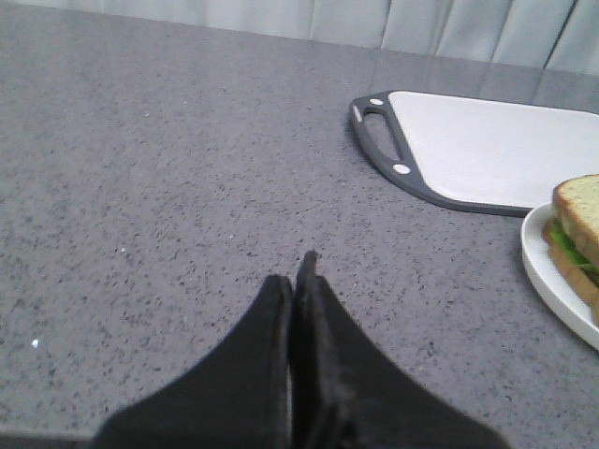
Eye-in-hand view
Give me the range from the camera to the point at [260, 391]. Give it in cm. Depth: 6.7 centimetres.
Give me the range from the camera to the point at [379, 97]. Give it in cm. Depth: 55.6 centimetres.
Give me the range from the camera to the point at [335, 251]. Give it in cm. Depth: 33.0 centimetres.
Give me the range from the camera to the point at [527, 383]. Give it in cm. Depth: 25.9 centimetres.
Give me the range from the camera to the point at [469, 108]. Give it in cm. Depth: 56.8 centimetres.
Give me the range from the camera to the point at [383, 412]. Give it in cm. Depth: 6.1 centimetres.
